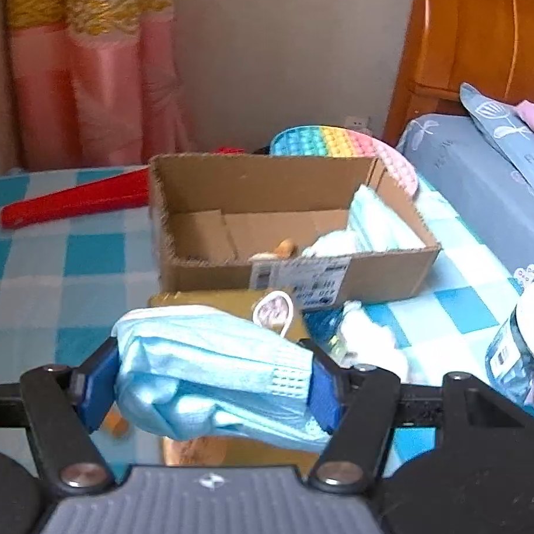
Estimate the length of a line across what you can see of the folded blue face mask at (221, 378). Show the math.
Actual size ~ 4.0 cm
Edge pixels: (216, 436), (227, 312)
Apparent size = sqrt((227 - 216)**2 + (436 - 312)**2) = 124 px
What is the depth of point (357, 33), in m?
1.096
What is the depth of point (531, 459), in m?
0.051
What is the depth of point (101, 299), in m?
0.348
